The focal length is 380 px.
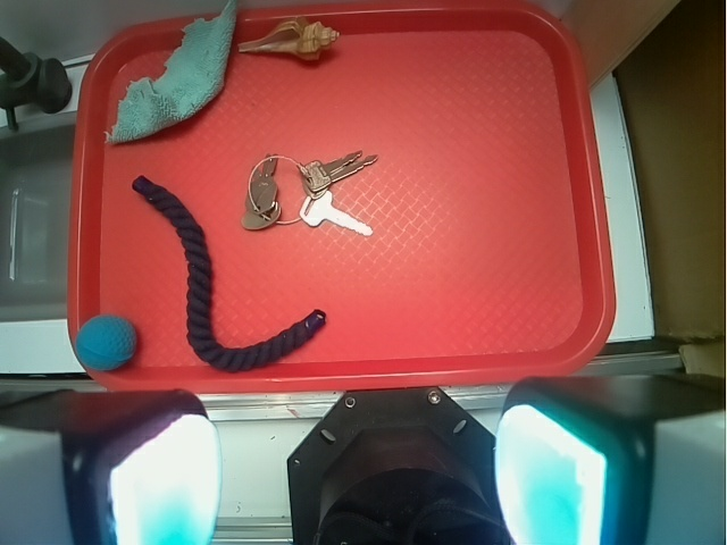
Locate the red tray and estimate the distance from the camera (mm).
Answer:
[500,136], 283 mm

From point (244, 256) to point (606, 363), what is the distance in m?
0.29

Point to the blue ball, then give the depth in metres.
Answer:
(107, 341), 0.254 metres

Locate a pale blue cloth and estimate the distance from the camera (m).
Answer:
[170, 80], 0.271 m

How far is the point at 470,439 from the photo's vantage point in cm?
25.0

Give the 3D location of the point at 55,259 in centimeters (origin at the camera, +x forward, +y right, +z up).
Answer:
(29.0, -23.6, 1.5)

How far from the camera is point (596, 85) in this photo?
0.29m

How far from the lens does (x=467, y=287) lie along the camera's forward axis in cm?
27.6

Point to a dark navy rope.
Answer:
(205, 284)

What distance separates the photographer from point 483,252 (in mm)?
277

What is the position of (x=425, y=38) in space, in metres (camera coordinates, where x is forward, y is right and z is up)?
(0.289, 0.064, 0.191)

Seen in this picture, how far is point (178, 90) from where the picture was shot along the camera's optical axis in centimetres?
27.1

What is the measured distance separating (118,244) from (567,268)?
34.4 centimetres

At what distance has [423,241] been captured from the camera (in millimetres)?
279

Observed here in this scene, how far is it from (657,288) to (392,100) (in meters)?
0.25

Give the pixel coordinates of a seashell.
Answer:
(293, 41)

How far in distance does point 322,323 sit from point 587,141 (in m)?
0.24

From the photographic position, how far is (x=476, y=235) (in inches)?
10.96

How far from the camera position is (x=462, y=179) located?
0.28 meters
